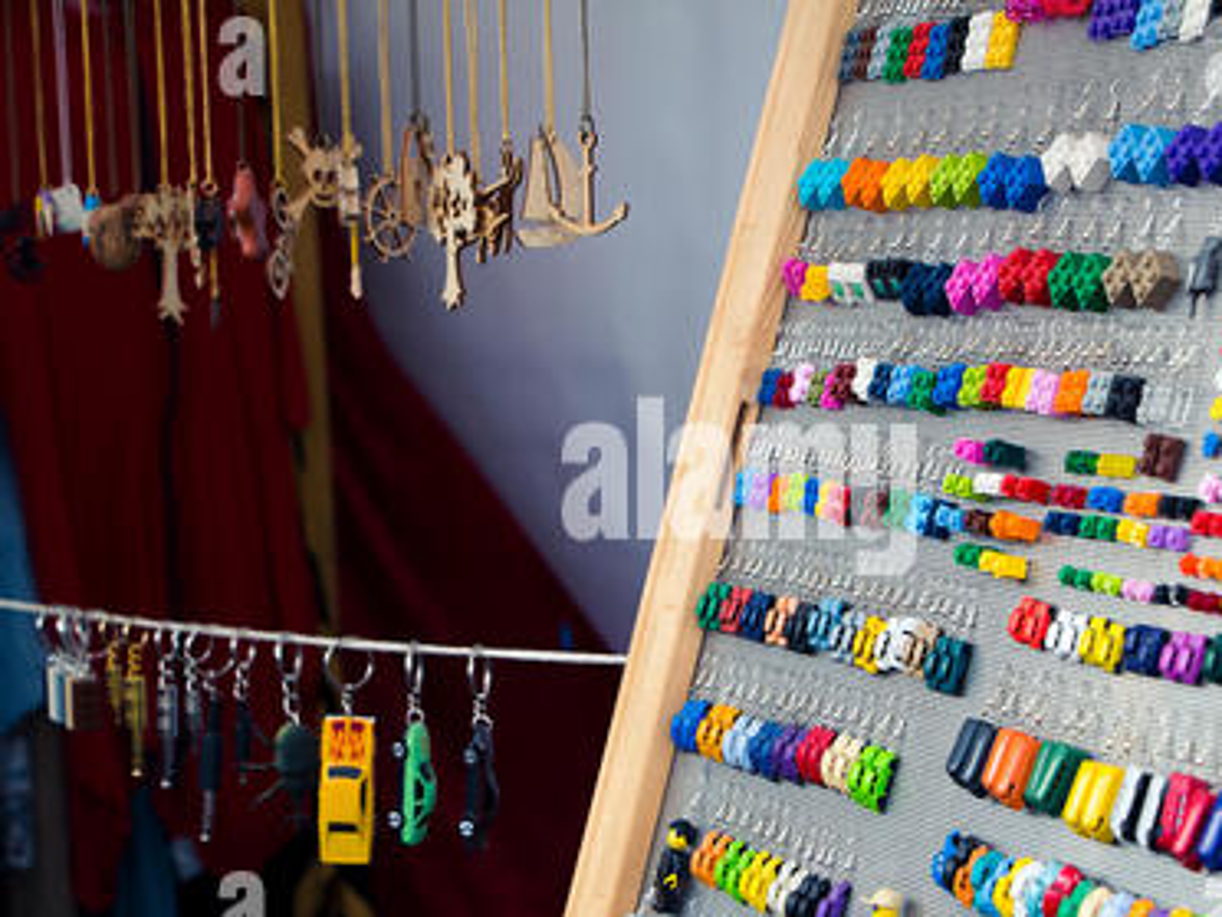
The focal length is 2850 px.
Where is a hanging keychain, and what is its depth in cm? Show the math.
Location: (346, 777)
Endpoints: (333, 649), (346, 862)
Apparent span = sqrt((346 - 333)**2 + (862 - 649)**2) = 213 px
True span ~ 10.1 cm
Distance = focal length * true span / apparent span = 2850 * 10.1 / 213 = 135.1 cm
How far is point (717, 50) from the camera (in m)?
1.735
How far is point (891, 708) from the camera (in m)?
1.178
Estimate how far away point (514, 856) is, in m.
1.940
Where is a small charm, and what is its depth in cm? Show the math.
Location: (454, 221)
Endpoints: (454, 156), (454, 307)
Apparent span = 307 - 156 = 151 px
True span ~ 7.6 cm
Distance = focal length * true span / apparent span = 2850 * 7.6 / 151 = 143.4 cm
